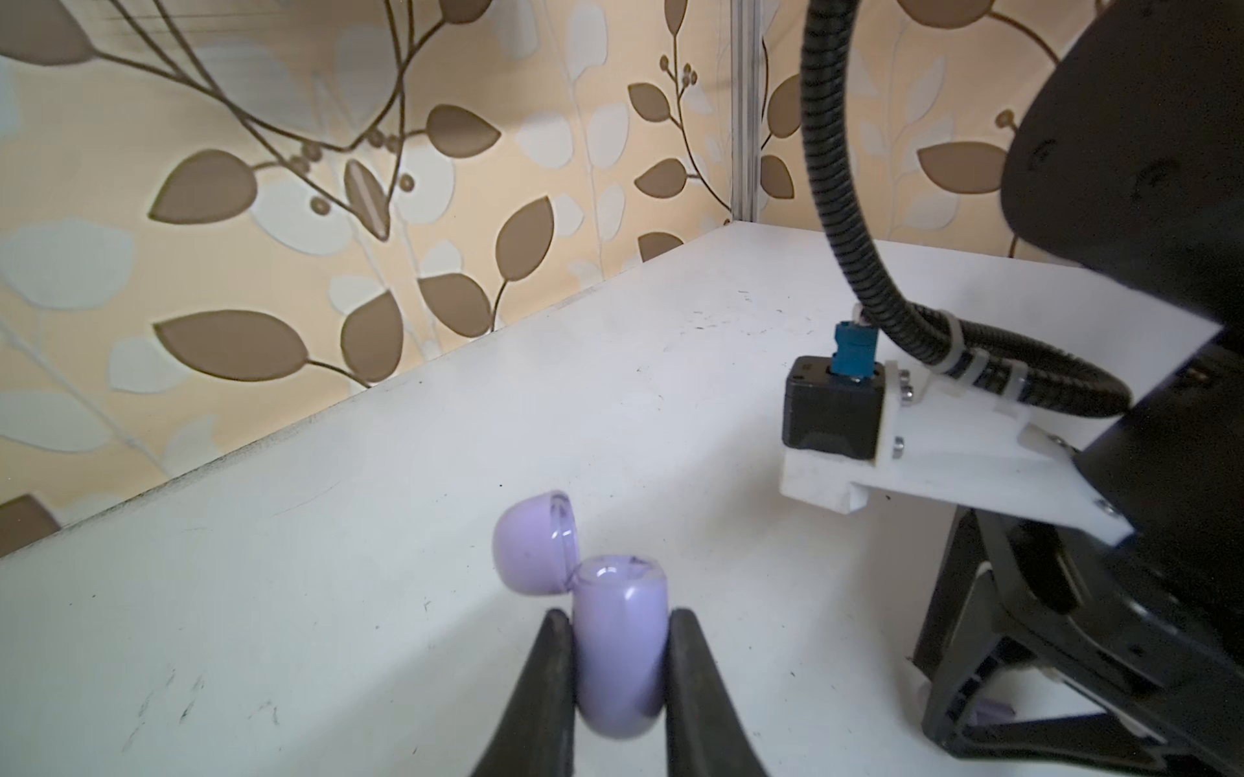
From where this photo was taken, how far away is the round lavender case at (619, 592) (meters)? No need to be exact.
Roughly 0.08 m
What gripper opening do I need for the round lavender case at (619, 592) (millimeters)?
Roughly 17 mm
